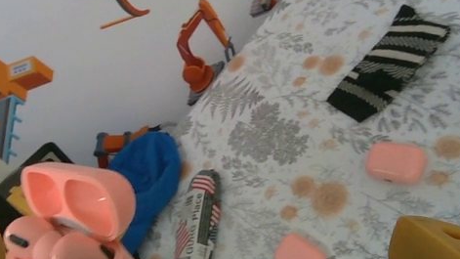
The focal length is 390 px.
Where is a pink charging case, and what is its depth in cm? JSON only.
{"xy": [396, 162], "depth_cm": 41.9}
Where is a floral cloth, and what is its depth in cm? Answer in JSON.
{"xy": [287, 154], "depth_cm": 55.0}
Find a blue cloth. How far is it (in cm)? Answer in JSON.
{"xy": [148, 160], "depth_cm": 72.2}
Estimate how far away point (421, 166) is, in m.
0.405
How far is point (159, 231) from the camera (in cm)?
63.1
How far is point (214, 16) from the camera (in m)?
0.833
